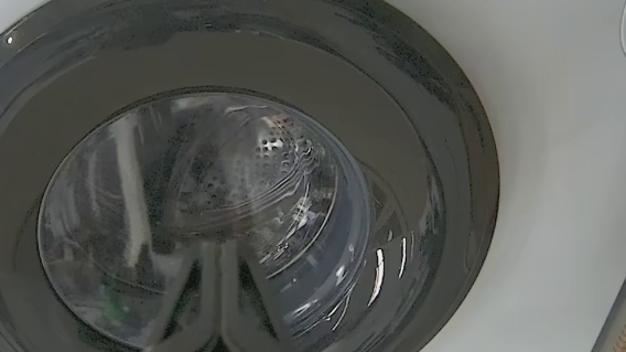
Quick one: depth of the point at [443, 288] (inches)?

21.0 inches.

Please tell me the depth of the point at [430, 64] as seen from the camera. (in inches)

15.8 inches.

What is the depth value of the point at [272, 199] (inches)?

20.5 inches.

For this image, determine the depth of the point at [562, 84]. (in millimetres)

475 millimetres.

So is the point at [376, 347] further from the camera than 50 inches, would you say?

No.

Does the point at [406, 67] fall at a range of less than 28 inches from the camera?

Yes.

